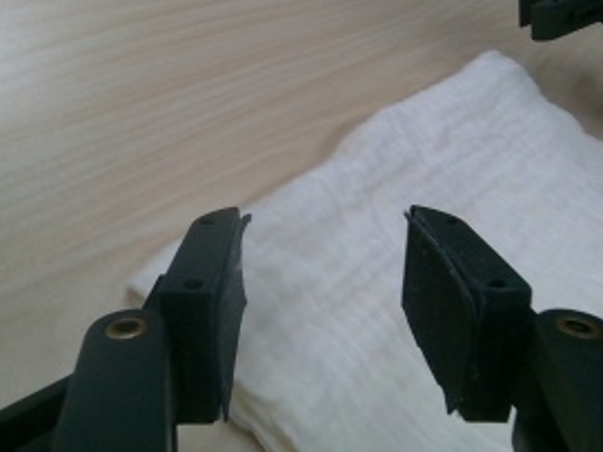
| farthest of point (572, 177) and point (305, 341) | point (572, 177) |
| range to point (366, 370) (centimetres) | 16.4 |
| depth to point (499, 74) (centimetres) | 31.1 |
| deeper of point (181, 319) and point (265, 143) | point (265, 143) |
| depth at point (319, 392) (centimetres) | 15.3 |
